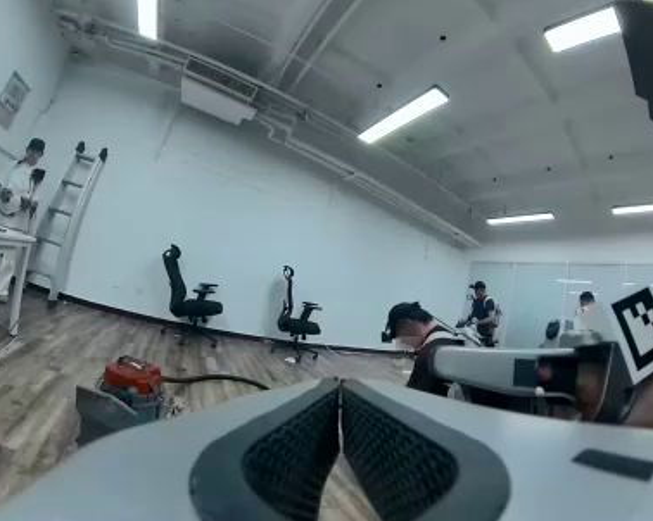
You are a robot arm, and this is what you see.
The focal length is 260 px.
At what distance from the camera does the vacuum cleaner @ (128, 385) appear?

0.93 m

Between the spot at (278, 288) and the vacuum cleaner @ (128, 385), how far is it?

3.06 m

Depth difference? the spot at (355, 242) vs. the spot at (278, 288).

0.64 m

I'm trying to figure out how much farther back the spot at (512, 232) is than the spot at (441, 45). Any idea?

2.89 m

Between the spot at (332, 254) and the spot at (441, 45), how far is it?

3.39 m

